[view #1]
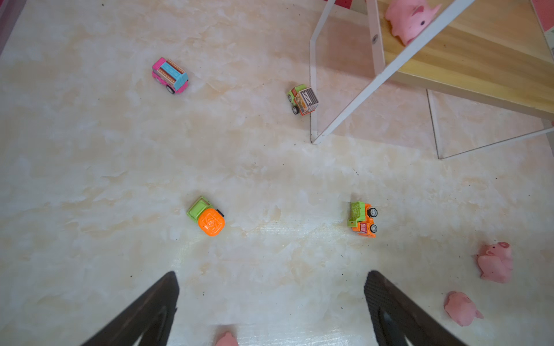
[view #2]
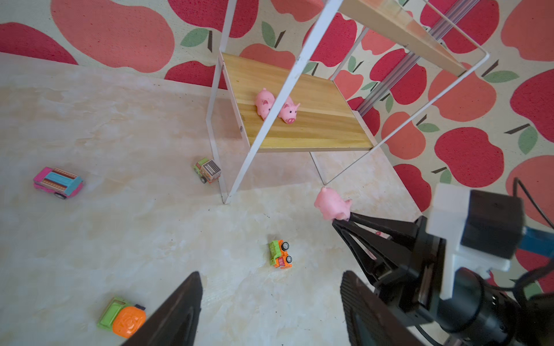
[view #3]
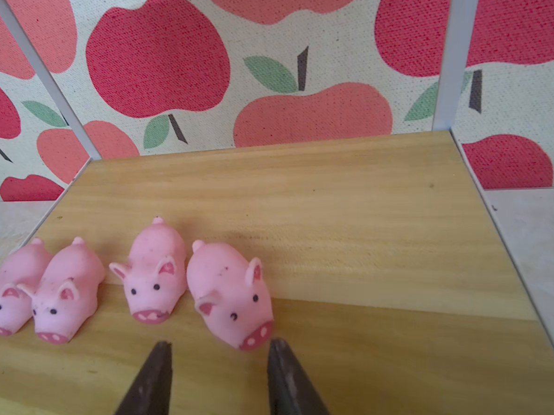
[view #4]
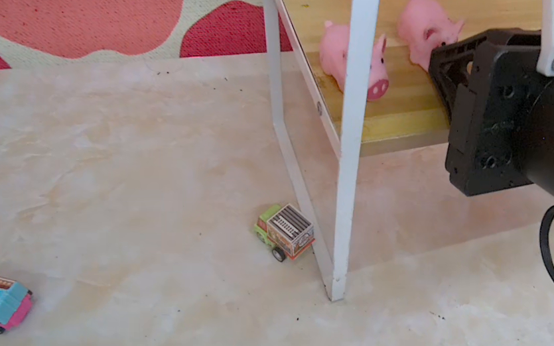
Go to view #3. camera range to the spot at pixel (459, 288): 152 millimeters
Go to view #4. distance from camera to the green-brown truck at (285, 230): 367 millimeters
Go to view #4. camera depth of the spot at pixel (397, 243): 398 millimeters
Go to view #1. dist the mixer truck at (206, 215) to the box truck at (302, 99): 212 millimeters
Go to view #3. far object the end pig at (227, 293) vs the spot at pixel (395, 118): the spot at pixel (395, 118)
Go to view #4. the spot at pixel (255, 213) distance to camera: 426 millimeters
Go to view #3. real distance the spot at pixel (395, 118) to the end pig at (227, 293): 317 millimeters
